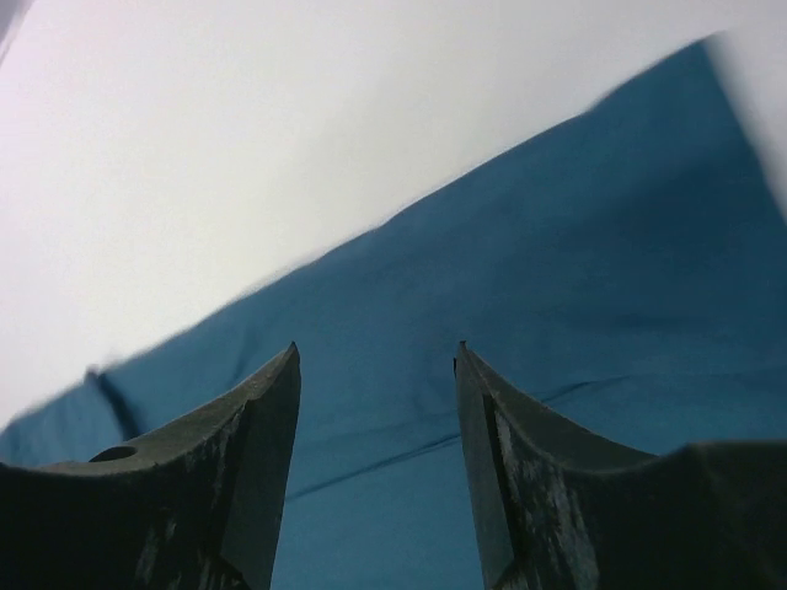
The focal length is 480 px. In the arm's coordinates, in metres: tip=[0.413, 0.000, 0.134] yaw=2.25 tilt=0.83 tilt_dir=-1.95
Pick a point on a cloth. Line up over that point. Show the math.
Cloth: pixel (608, 261)
Spot straight below the gripper: (489, 301)
Gap right in the image ≈ 0.054 m
Gap up in the image ≈ 0.023 m
Image right, in the arm's axes = (cos(yaw), sin(yaw)) = (cos(2.25), sin(2.25)) = (-0.628, 0.778)
Image up, in the arm's axes = (-sin(yaw), cos(yaw)) = (-0.778, -0.628)
Move = gap right · image right + gap up · image up = 0.054 · (-0.628, 0.778) + 0.023 · (-0.778, -0.628) = (-0.052, 0.028) m
Goal = tip + move = (0.413, 0.000) + (-0.052, 0.028) = (0.361, 0.028) m
Distance to move = √((-0.052)² + 0.028²) = 0.059 m
Lined up already (within 0.02 m)? 0.059 ≥ 0.02, so no
